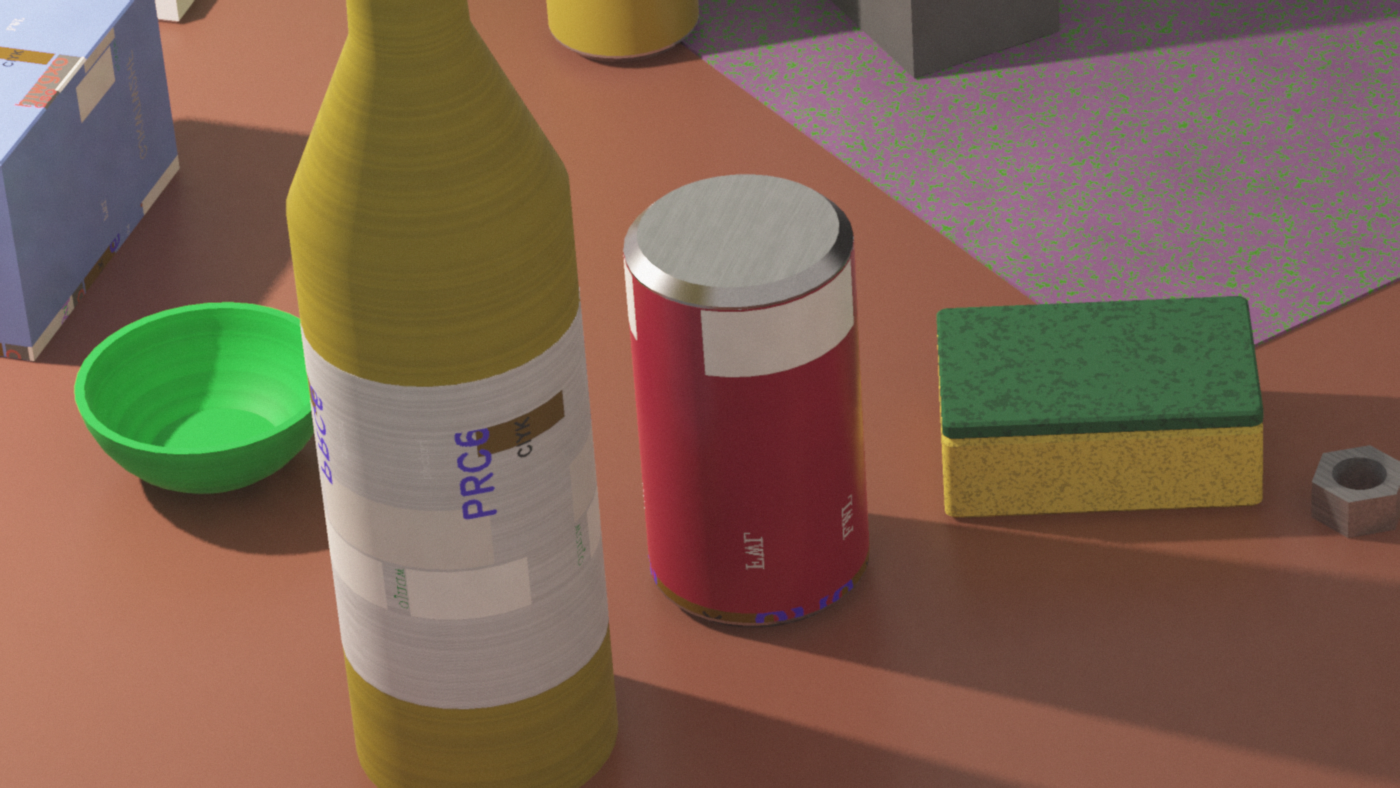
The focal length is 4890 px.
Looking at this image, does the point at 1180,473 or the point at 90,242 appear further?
the point at 90,242

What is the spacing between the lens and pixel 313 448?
1531 mm

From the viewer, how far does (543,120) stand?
1.679m

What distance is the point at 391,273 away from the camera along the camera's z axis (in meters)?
1.274

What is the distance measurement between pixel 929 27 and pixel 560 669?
15.37 inches

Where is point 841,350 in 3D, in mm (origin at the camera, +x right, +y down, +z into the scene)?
(41, -12, 1400)

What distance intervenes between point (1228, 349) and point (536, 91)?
1.040 ft

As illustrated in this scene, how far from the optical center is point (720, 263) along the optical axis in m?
1.383

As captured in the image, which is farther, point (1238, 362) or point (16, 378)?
point (16, 378)

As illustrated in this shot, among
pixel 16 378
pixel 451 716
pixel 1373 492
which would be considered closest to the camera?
pixel 451 716

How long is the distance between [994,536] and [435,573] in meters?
0.215

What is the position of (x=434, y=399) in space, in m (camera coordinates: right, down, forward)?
(-0.070, 0.001, 1.296)

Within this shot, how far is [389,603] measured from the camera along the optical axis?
134.3 centimetres

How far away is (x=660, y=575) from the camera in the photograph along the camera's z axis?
145.0 centimetres

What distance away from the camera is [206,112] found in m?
1.696

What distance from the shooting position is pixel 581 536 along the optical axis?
4.425 feet

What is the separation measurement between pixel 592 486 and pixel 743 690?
10.2 cm
